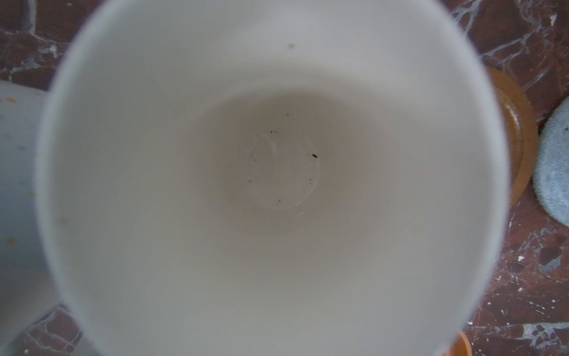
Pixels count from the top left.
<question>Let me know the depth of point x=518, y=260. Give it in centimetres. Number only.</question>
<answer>15.6</answer>
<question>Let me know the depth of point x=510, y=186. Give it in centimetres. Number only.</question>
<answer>13.8</answer>
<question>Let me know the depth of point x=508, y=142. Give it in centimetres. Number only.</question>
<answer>13.5</answer>
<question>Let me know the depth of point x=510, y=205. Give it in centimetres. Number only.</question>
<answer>15.0</answer>
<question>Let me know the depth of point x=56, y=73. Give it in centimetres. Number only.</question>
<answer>13.9</answer>
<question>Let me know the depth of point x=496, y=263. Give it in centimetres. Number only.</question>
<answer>15.6</answer>
